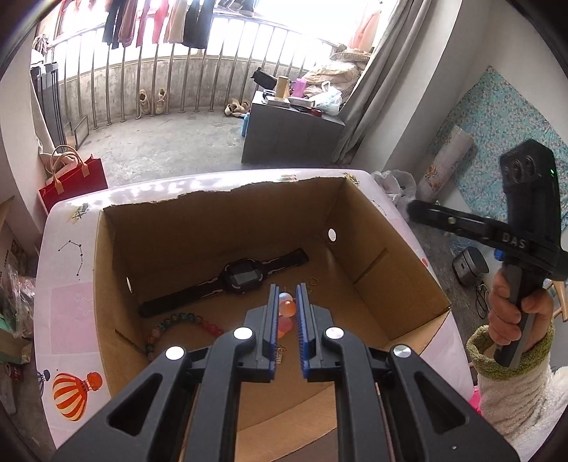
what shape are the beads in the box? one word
round

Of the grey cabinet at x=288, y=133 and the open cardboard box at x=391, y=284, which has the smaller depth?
open cardboard box

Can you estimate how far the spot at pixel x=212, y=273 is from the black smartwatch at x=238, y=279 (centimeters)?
3.5

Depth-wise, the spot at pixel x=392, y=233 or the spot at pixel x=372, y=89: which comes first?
spot at pixel x=392, y=233

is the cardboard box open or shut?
open at the top

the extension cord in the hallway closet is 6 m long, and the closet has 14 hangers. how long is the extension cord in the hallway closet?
the extension cord is 6 m long.

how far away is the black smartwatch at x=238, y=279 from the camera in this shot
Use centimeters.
24.5

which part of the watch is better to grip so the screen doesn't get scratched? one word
strap

